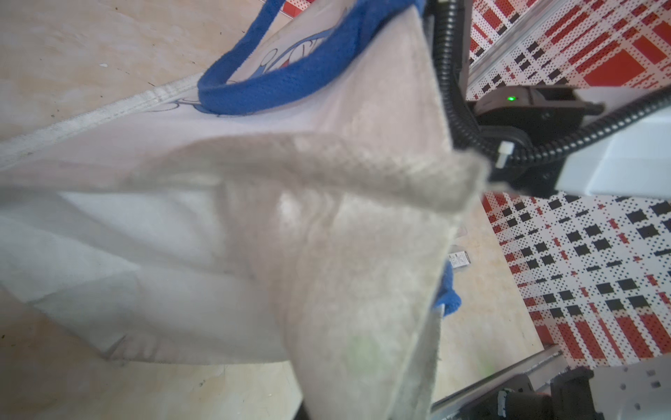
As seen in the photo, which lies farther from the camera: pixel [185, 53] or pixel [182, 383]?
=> Pixel [185, 53]
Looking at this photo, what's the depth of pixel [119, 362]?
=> Around 0.184 m
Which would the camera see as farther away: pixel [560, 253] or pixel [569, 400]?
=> Pixel [560, 253]
